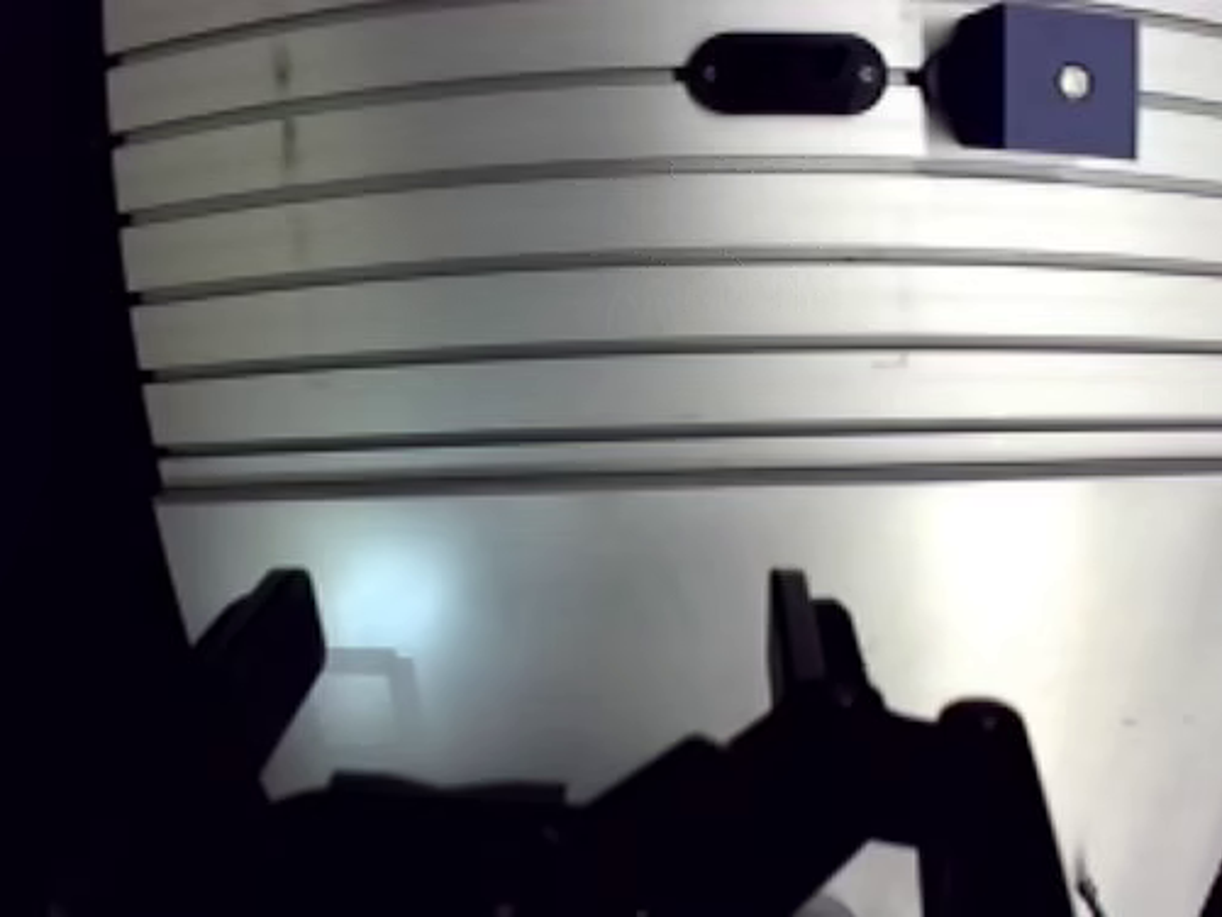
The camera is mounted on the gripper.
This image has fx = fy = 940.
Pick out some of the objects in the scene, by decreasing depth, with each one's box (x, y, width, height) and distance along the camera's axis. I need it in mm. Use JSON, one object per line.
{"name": "black oval plastic part", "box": [683, 32, 205, 83], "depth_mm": 449}
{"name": "dark blue box", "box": [927, 2, 212, 157], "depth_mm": 399}

